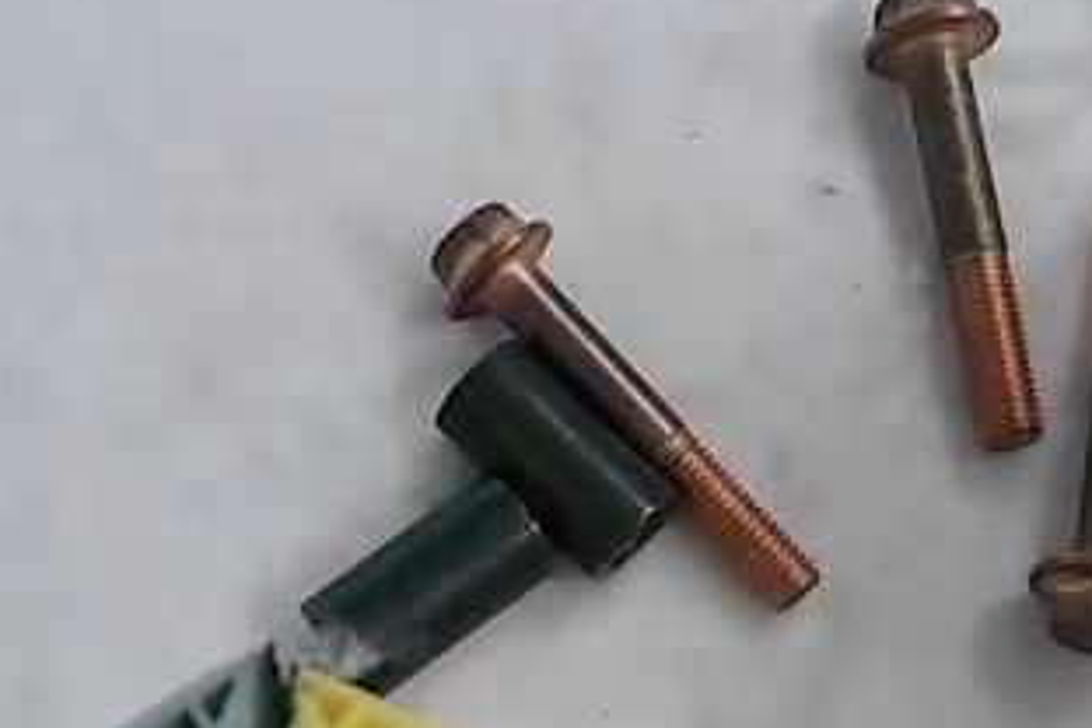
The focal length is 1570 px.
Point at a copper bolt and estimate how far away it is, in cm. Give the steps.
Location: (491, 274)
Edge pixels: (456, 225), (813, 582)
Span in pixels = √((813 - 456)² + (582 - 225)²) = 505 px
Real span ≈ 7.8 cm
Distance = focal length × real span / span in pixels = 1570 × 7.8 / 505 = 24.2 cm
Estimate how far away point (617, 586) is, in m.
0.24
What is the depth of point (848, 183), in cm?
25.8
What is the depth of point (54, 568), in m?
0.25
